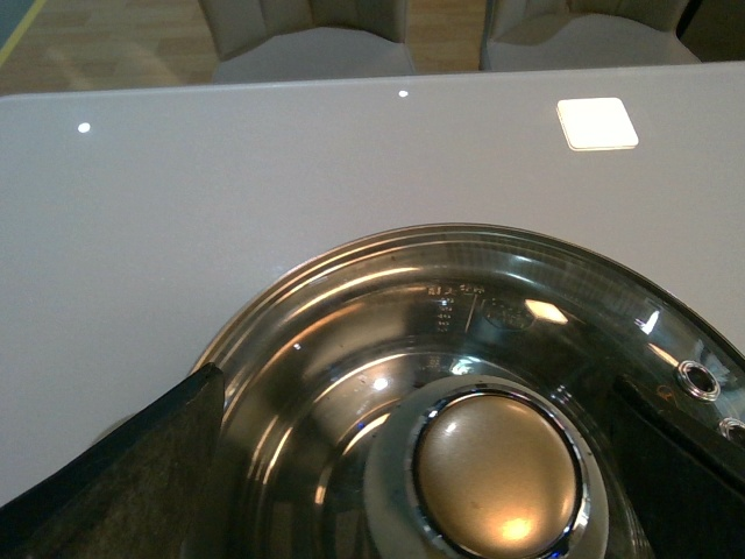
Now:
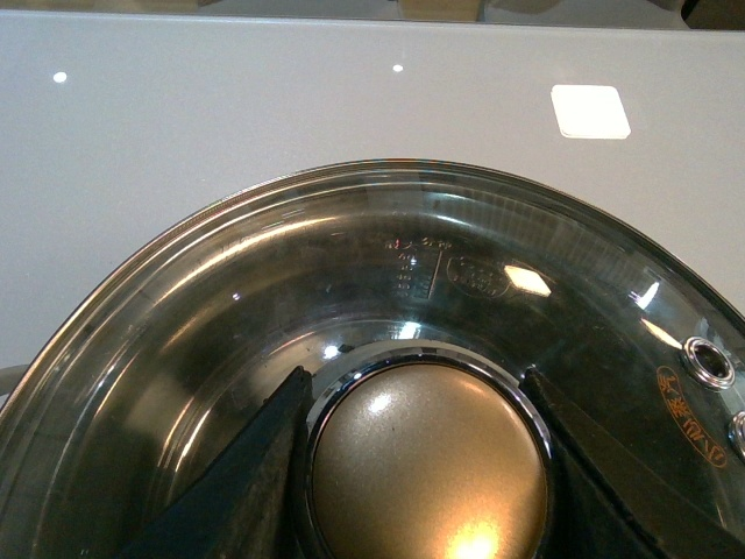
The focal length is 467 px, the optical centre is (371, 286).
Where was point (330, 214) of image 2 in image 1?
[383, 271]
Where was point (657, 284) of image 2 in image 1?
[657, 312]
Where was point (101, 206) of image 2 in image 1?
[167, 264]
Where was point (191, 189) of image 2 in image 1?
[243, 243]
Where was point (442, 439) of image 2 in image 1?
[501, 446]
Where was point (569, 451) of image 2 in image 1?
on the gripper
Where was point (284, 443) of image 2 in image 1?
on the gripper
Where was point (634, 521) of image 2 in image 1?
on the gripper
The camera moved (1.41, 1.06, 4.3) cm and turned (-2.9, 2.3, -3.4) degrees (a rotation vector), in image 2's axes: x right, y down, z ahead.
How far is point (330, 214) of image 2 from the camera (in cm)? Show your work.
Match in image 1: (383, 271)
Lens distortion: small
With the camera's turn undone = (383, 271) rotated by (2.9, -2.3, 3.4) degrees = (366, 247)
Shift in x = 366 − 330 = 36 px
Pixels from centre = 366 − 371 = -5 px
Depth = (focal length × move right − pixels from centre × move ahead) / shift = (467 × 1.41 − (-5) × 4.3) / 36 = (658.47 − (-21.5)) / 36 = 679.97 / 36 = 18.9 cm
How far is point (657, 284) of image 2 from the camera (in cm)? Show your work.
Match in image 1: (657, 312)
Lens distortion: small
With the camera's turn undone = (657, 312) rotated by (2.9, -2.3, 3.4) degrees = (630, 304)
Shift in x = 630 − 657 = -27 px
Pixels from centre = 630 − 371 = 259 px
Depth = (focal length × move right − pixels from centre × move ahead) / shift = (467 × 1.41 − 259 × 4.3) / (-27) = (658.47 − 1113.7) / (-27) = -455.23 / (-27) = 16.9 cm
